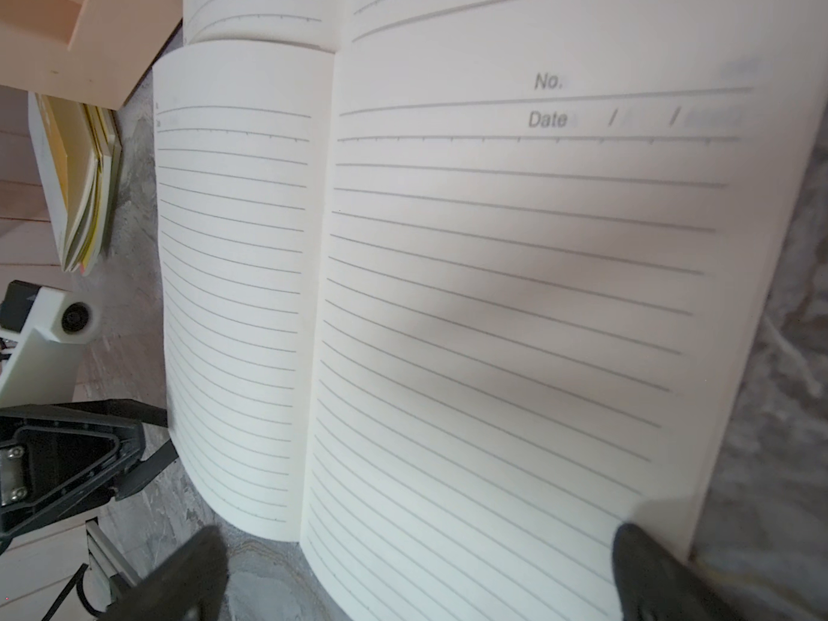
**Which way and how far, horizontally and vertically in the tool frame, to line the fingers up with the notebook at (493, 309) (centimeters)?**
Right by 1.9 cm / up by 3.8 cm

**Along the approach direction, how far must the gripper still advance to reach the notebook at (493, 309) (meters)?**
0.044 m

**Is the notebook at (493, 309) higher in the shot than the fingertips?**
Yes

